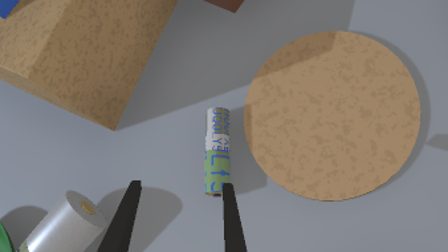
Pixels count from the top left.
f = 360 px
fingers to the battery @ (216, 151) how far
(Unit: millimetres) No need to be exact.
59 mm.
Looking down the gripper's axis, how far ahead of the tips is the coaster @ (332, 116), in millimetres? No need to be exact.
58 mm.
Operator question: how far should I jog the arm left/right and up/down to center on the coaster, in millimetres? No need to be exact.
80 mm right / 4 mm up.
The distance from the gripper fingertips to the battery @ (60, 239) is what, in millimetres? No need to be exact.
103 mm.
